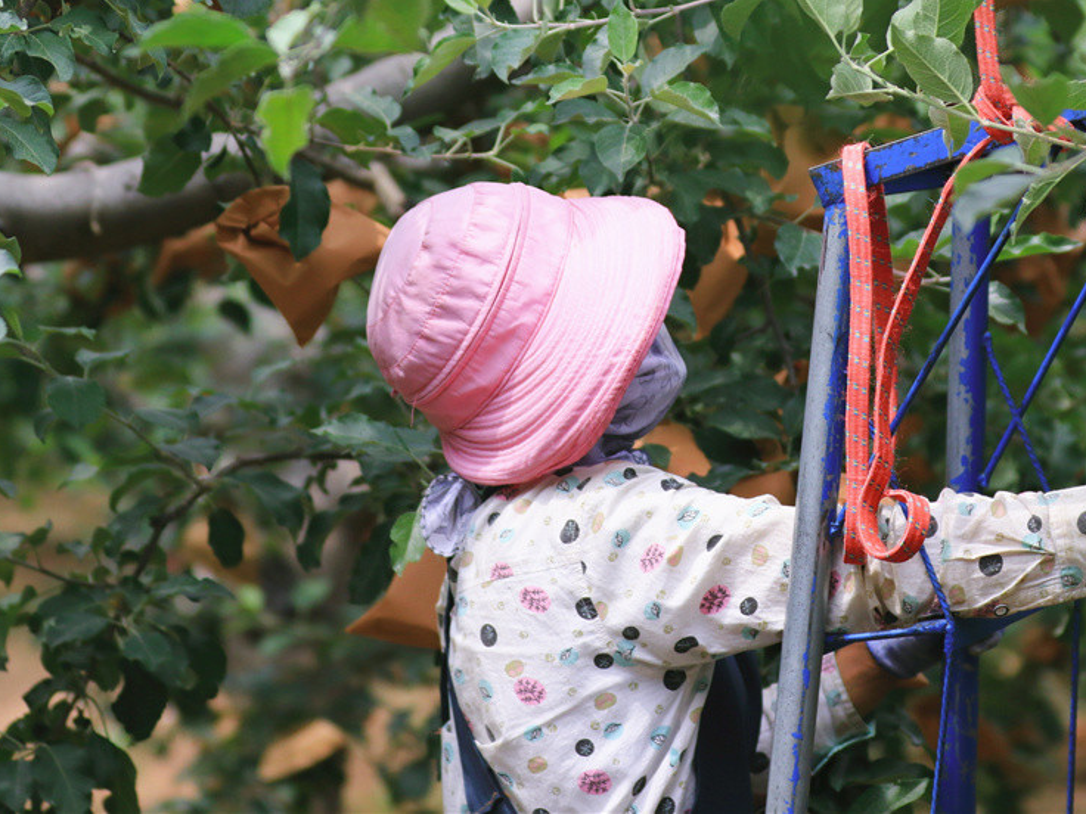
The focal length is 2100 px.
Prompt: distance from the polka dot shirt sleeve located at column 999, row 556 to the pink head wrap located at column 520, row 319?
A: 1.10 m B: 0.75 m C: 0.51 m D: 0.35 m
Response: C

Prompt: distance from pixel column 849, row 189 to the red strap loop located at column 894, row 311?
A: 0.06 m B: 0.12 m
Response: B

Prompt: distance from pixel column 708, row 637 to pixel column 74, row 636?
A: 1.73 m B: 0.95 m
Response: B

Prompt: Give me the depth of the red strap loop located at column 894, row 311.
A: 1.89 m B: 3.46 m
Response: A

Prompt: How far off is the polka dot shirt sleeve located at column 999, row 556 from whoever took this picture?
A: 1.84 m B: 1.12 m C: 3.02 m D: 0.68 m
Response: A

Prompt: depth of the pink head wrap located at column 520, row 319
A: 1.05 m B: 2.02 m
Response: B

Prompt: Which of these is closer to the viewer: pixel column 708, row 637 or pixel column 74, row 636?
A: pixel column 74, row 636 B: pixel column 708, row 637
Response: B

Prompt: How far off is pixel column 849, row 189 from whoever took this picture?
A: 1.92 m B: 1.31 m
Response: A

